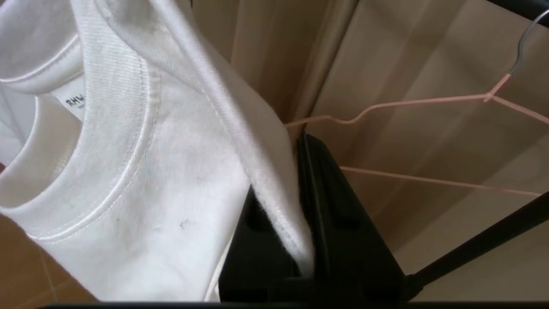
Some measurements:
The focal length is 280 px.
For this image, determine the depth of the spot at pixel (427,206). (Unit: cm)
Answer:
60.4 cm
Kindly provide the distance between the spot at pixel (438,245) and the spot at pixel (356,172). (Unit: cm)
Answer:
24.6 cm
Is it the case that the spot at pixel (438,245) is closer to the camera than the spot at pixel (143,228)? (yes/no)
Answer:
no
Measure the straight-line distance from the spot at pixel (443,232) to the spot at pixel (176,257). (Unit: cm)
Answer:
60.9 cm
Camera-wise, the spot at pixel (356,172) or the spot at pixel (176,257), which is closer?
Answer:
the spot at pixel (176,257)
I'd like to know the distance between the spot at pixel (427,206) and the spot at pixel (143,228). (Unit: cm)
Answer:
61.6 cm
